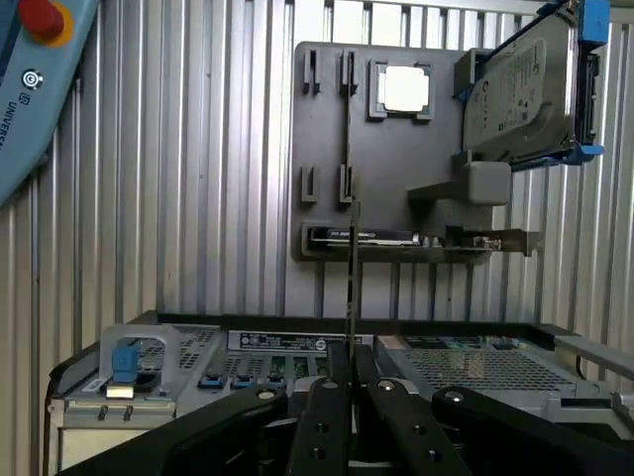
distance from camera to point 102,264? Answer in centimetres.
37.9
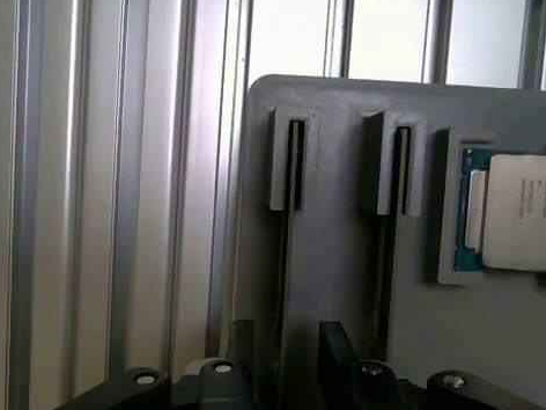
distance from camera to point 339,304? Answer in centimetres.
17.9
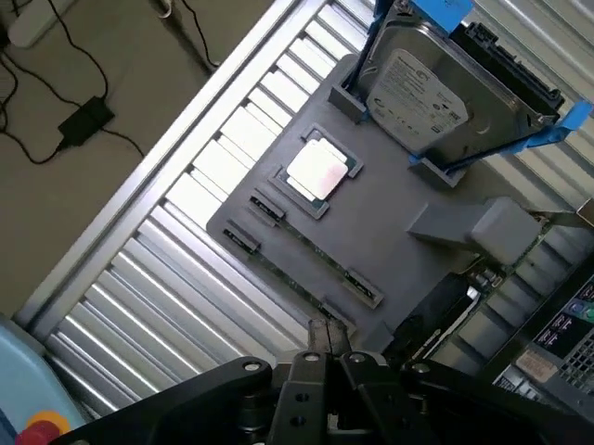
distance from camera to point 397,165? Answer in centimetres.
32.5
